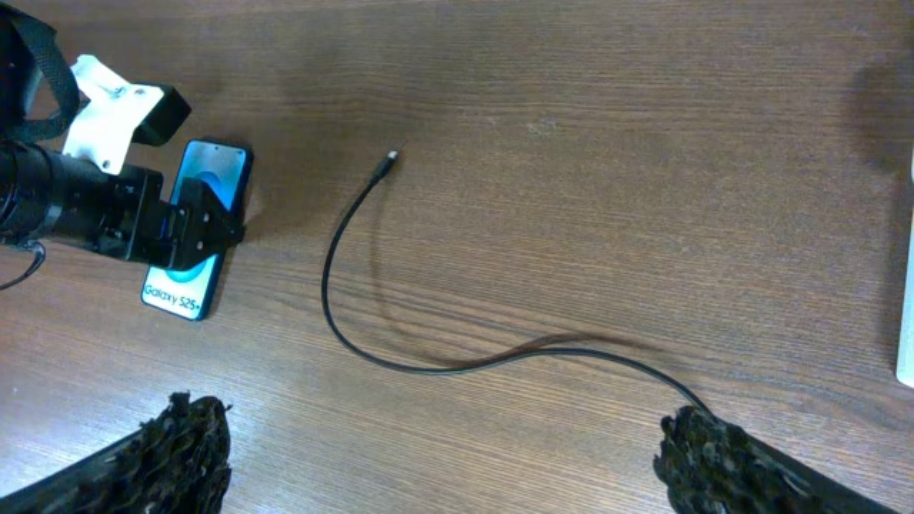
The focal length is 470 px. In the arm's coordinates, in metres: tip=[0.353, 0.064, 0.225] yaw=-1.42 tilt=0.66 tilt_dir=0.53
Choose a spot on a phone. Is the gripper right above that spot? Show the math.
Phone: pixel (189, 290)
Where the gripper would land: (548, 365)
Offset right in the picture ~ -0.304 m
Offset up in the picture ~ 0.055 m
Picture right, in the arm's axes = (cos(yaw), sin(yaw)) = (cos(-1.42), sin(-1.42)) = (0.150, -0.989)
Picture up, in the arm's axes = (-sin(yaw), cos(yaw)) = (0.989, 0.150)
Move = offset right * picture right + offset up * picture up = -0.304 * (0.150, -0.989) + 0.055 * (0.989, 0.150) = (0.009, 0.309) m
Target = tip + move = (0.353, 0.064) + (0.009, 0.309) = (0.362, 0.373) m
Distance to move = sqrt(0.009**2 + 0.309**2) = 0.309 m
Lined up (within 0.02 m)? 0.309 >= 0.02, so no
